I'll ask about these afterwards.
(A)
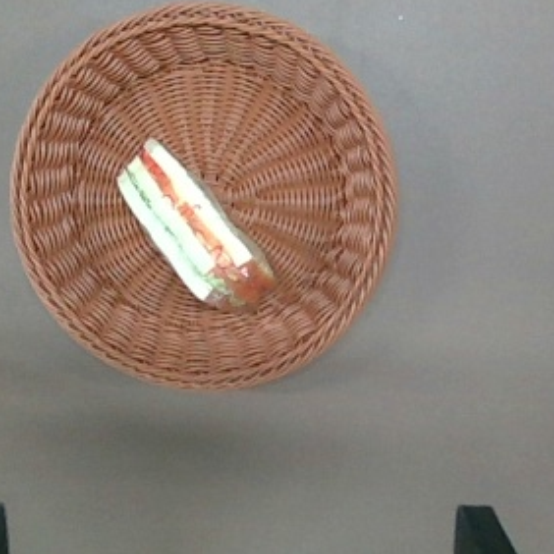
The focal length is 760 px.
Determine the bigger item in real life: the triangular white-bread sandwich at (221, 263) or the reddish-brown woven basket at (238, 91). the reddish-brown woven basket
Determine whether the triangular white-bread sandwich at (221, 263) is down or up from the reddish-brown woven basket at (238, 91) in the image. down
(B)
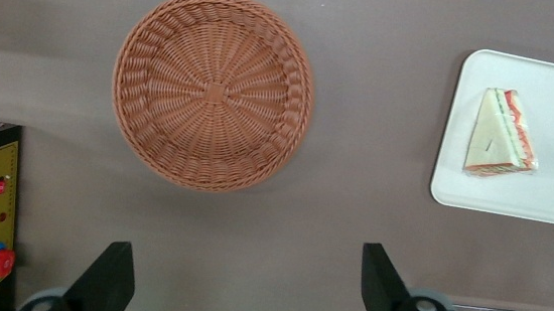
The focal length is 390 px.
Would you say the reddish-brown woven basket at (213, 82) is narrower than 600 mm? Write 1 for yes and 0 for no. 1
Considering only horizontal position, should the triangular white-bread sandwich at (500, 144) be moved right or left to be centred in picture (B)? left
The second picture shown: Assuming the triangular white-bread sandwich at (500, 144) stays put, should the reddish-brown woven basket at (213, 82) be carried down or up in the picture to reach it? down
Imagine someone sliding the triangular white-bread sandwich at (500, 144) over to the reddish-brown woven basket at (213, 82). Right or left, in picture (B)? left
